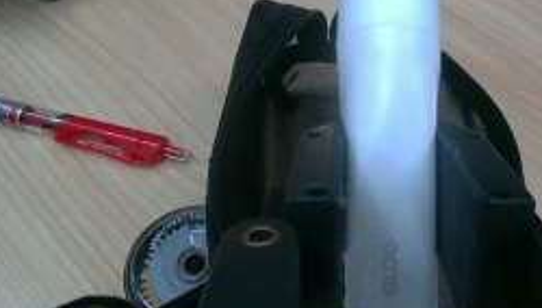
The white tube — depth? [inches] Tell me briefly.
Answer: It's 3.9 in away.
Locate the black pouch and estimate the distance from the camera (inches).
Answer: (x=256, y=68), 6.0 in
